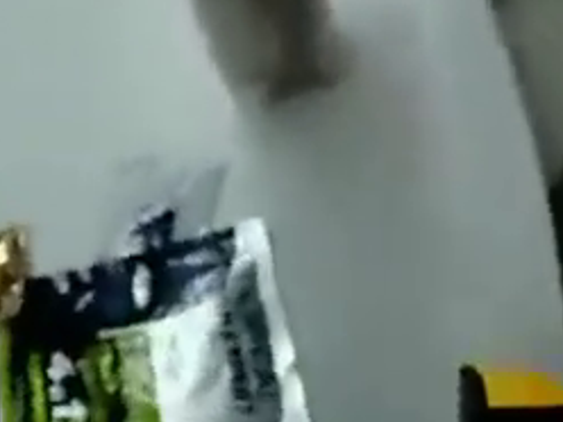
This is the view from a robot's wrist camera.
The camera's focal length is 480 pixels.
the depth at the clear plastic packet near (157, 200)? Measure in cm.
26 centimetres.
